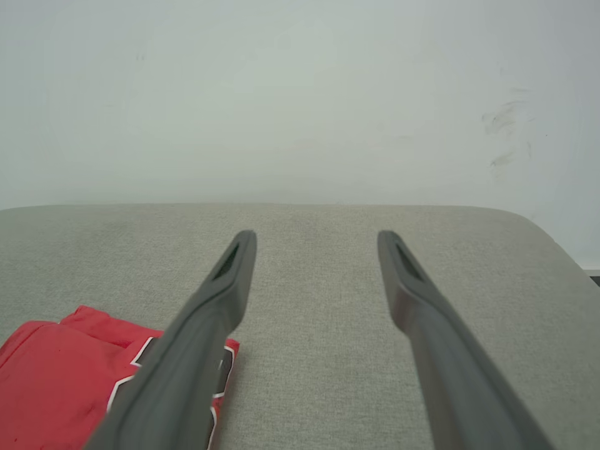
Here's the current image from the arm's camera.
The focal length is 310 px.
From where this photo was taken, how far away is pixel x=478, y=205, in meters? 0.707 m
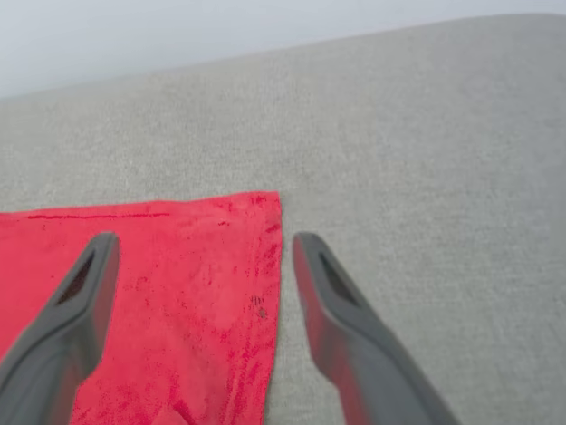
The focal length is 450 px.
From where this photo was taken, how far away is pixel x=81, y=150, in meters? 0.347 m
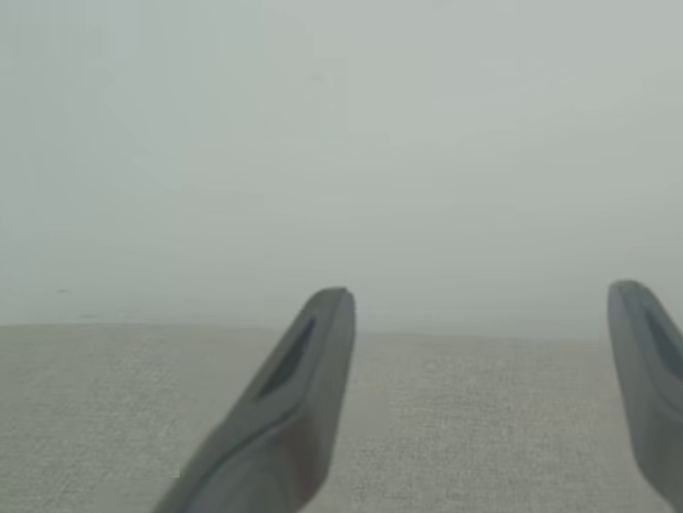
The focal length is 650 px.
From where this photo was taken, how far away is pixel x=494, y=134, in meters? 0.612 m
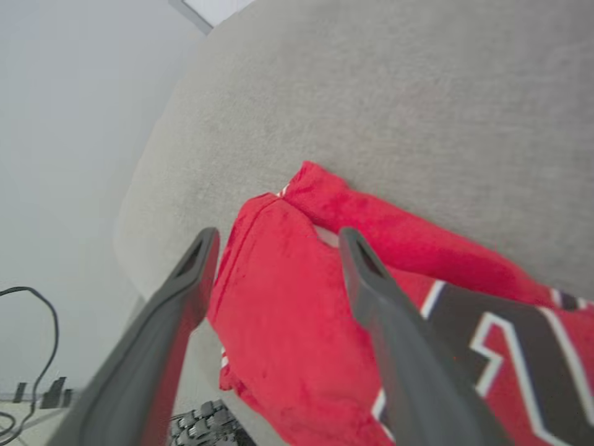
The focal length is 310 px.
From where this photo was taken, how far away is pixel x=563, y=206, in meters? 0.143 m
